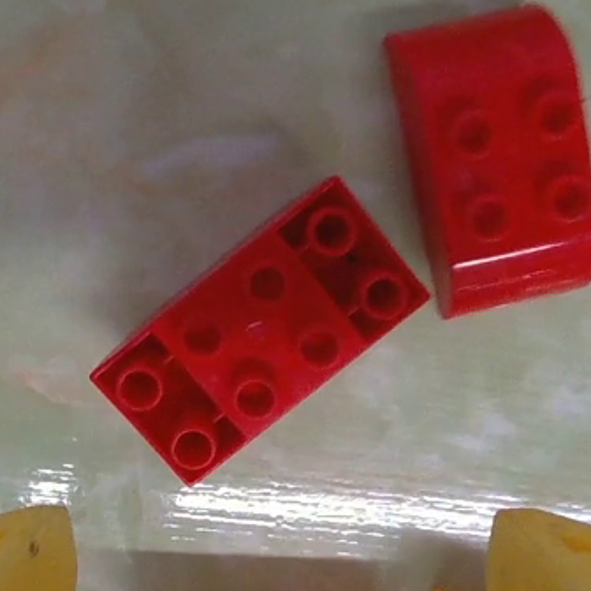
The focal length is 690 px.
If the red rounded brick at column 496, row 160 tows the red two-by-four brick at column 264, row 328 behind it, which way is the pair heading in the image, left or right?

right

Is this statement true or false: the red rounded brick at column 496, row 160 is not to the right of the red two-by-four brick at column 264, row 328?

false

